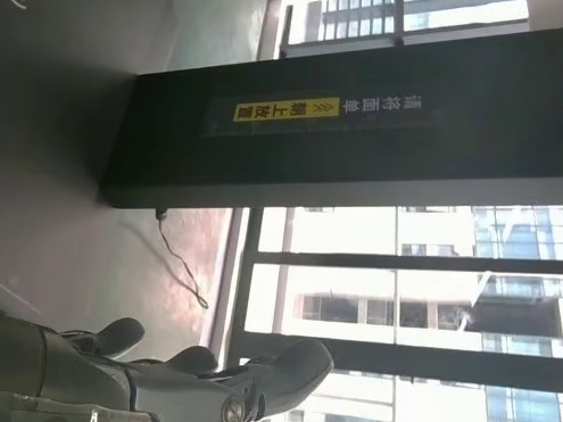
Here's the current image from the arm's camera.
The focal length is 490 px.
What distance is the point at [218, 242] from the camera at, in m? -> 0.807 metres.
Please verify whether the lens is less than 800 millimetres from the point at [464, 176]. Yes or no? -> Yes.
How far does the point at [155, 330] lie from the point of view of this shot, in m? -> 0.571 metres.
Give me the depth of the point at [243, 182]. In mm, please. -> 385 millimetres.
